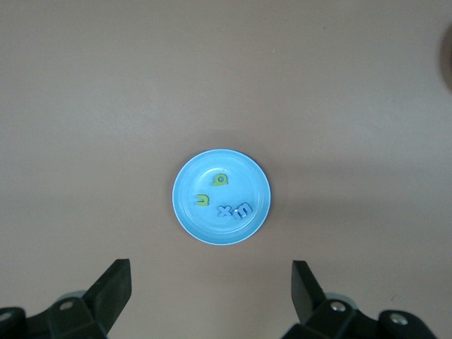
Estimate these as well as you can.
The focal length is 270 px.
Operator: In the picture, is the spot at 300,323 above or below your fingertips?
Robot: below
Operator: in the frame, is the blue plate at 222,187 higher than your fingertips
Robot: yes
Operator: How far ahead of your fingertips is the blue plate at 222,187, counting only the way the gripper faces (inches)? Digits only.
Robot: 16.3
